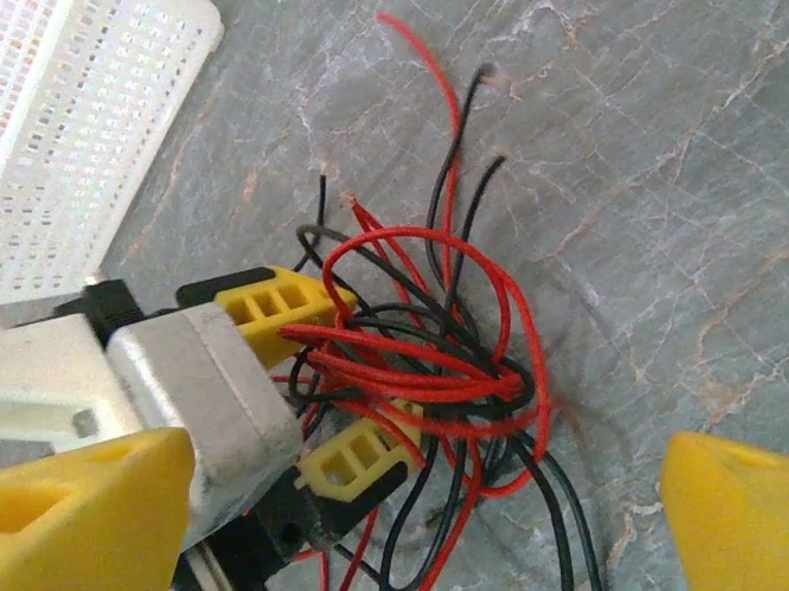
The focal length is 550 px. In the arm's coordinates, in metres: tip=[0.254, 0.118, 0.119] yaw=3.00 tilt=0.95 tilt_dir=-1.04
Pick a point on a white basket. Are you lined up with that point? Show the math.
White basket: at (96, 31)
Going straight down, the gripper lands at: (650, 423)
Error right in the image ≈ -0.279 m
Error up in the image ≈ 0.222 m
Image right, in the arm's axes = (cos(yaw), sin(yaw)) = (cos(3.00), sin(3.00)) = (-0.990, 0.141)
Image up, in the arm's axes = (-sin(yaw), cos(yaw)) = (-0.141, -0.990)
Move = error right × image right + error up × image up = -0.279 × (-0.990, 0.141) + 0.222 × (-0.141, -0.990) = (0.245, -0.259) m
Goal = tip + move = (0.254, 0.118) + (0.245, -0.259) = (0.499, -0.141) m
Length of the move = √(0.245² + (-0.259)²) = 0.357 m
Lined up (within 0.02 m)? 0.357 ≥ 0.02, so no
